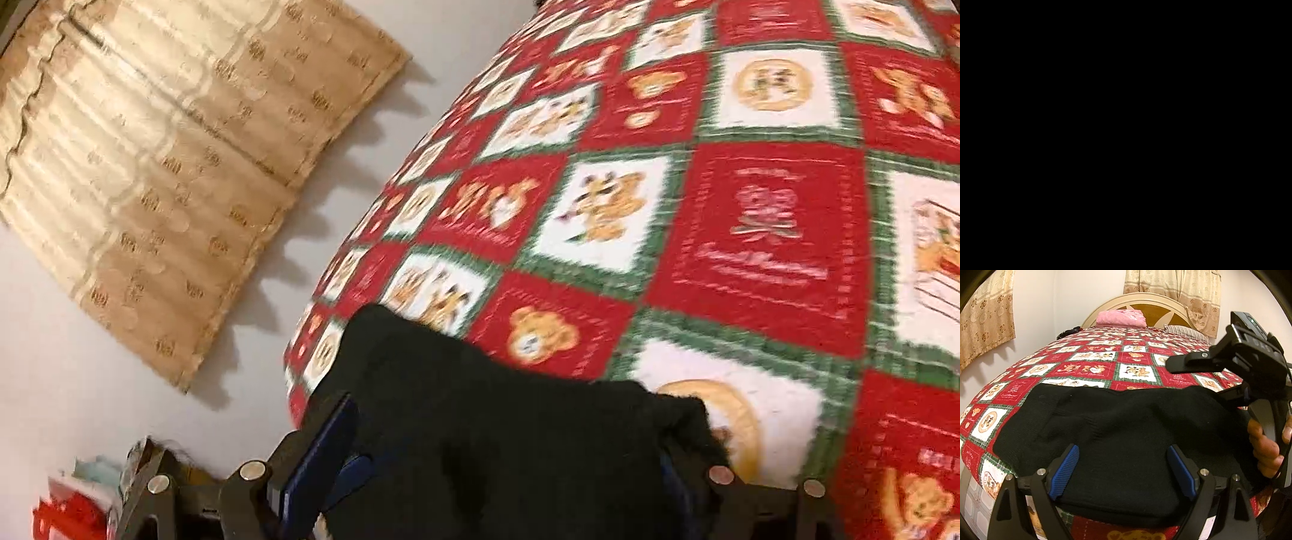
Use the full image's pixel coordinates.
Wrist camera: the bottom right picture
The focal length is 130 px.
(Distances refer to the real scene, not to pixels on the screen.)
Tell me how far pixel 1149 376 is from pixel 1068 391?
159mm

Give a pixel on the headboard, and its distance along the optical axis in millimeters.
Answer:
(1159, 311), 1277 millimeters

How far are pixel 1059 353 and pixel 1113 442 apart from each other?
0.405m

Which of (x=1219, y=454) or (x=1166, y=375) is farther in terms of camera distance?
(x=1166, y=375)

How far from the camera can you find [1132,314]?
113.4cm

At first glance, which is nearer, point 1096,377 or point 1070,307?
point 1096,377

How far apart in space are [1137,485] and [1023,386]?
27.0 centimetres

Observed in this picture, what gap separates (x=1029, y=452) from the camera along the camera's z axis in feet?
0.286

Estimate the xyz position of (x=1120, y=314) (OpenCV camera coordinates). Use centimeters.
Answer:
(-1.9, -107.6, 111.2)

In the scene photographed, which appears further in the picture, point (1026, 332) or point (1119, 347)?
point (1026, 332)

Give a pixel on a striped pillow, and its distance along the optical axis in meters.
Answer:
(1184, 331), 1.189 meters

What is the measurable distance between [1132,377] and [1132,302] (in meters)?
1.718

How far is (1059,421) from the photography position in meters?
0.115

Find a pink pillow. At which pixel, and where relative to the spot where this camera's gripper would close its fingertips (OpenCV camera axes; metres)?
(1122,319), offset (-0.001, -1.031, 0.983)

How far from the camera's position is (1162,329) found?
4.399ft

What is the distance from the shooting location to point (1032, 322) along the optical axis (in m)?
0.997

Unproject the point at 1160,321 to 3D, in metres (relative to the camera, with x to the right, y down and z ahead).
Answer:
(0.519, -1.237, 1.364)

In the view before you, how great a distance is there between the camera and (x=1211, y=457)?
96 millimetres

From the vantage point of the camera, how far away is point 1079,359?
308 millimetres

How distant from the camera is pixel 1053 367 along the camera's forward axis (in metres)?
0.269
